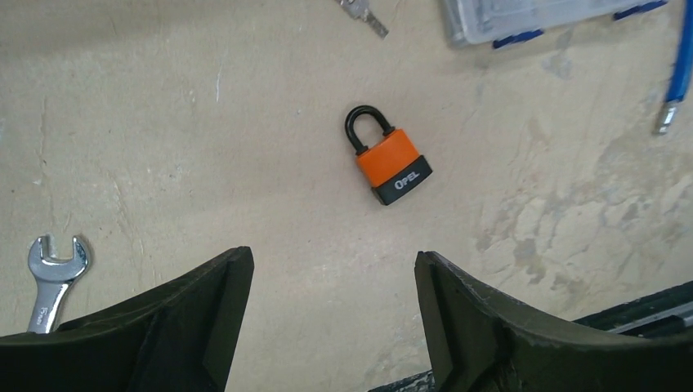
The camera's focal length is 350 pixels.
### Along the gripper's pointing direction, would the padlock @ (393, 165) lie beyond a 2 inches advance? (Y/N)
Y

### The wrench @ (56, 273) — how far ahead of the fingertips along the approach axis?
About 1.4 inches

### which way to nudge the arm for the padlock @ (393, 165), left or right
Right

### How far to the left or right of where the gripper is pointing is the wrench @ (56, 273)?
7.3 inches left

